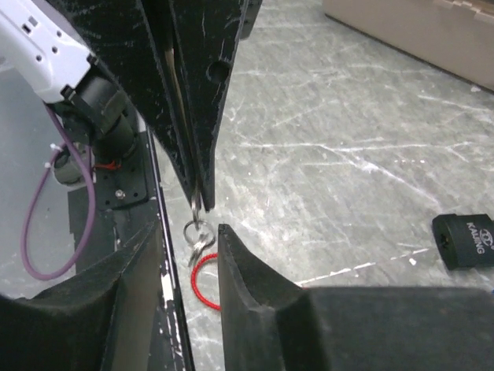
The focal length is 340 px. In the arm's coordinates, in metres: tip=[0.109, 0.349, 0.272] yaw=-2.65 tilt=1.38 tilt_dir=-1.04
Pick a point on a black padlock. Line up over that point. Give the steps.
Black padlock: pixel (466, 235)
Spot straight below the gripper: (244, 318)
Gap right in the picture ≈ 0.231 m
Gap up in the picture ≈ 0.068 m
Picture right, in the arm's axes = (cos(yaw), sin(yaw)) = (cos(-2.65), sin(-2.65)) = (-0.882, -0.472)
Picture up, in the arm's axes = (-sin(yaw), cos(yaw)) = (0.472, -0.882)
Move = gap right × picture right + gap up × picture up = 0.231 × (-0.882, -0.472) + 0.068 × (0.472, -0.882) = (-0.172, -0.169) m
Goal = tip + move = (0.109, 0.349) + (-0.172, -0.169) = (-0.063, 0.180) m
Length of the move = √((-0.172)² + (-0.169)²) = 0.241 m
Lined up to begin with (within 0.02 m)? 0.241 ≥ 0.02, so no
